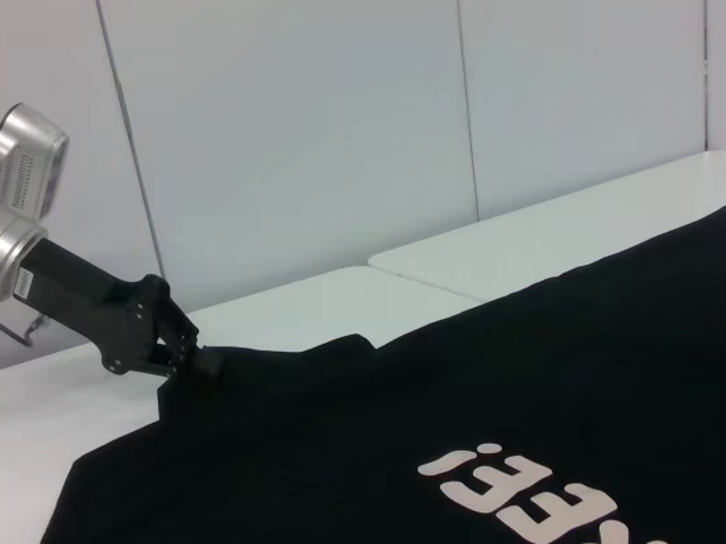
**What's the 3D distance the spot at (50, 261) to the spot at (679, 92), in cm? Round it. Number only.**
87

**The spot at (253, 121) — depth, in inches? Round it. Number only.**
32

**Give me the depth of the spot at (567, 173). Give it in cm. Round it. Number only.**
103

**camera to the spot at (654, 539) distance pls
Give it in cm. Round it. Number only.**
36

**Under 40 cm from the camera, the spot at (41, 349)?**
nope

